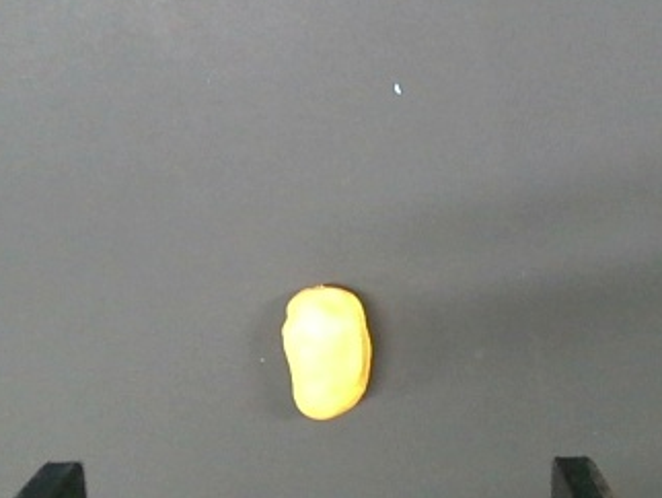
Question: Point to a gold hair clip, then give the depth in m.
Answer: I don't see the gold hair clip anywhere in the frame.

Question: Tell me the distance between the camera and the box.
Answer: I can't tell, because I don't see any box.

Question: Less than 1 m between the lens and the surface at x=508, y=379? (yes/no)
Answer: yes

Question: Point to the potato, then give the depth in m.
Answer: x=329, y=354, 0.539 m

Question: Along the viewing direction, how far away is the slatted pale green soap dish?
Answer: I don't see any slatted pale green soap dish in this image.

Question: How long would a straight line from the surface at x=245, y=122 to the surface at x=299, y=68 be?
Answer: approx. 0.053 m

